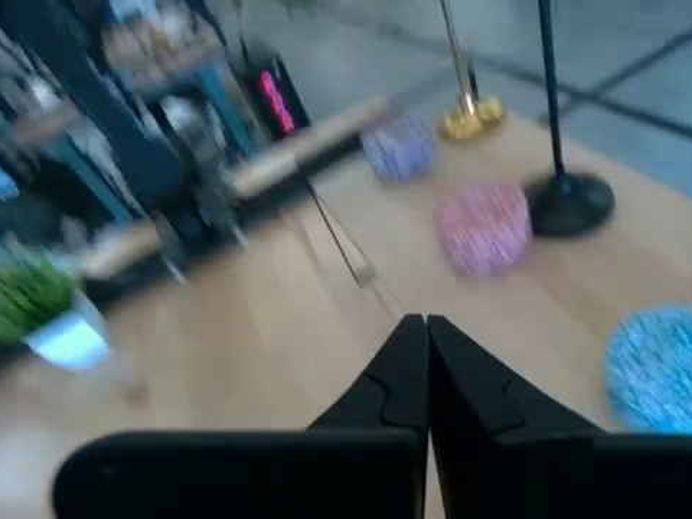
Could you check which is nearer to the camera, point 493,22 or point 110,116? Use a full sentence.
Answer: Measured from the camera, the closer of point 493,22 and point 110,116 is point 110,116.
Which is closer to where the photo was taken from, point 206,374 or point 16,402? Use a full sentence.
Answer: Point 206,374 and point 16,402 differ in depth, and the closer of them is point 206,374.
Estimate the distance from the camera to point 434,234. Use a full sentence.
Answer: The picture puts point 434,234 at a depth of 0.352 m.
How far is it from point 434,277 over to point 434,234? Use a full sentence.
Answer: The Euclidean distance from point 434,277 to point 434,234 measures 0.043 m.
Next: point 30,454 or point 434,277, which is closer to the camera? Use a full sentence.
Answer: Between point 30,454 and point 434,277, the one more in the foreground is point 434,277.
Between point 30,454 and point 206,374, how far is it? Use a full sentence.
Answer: Measured in 3D, the distance from point 206,374 to point 30,454 is 0.221 m.
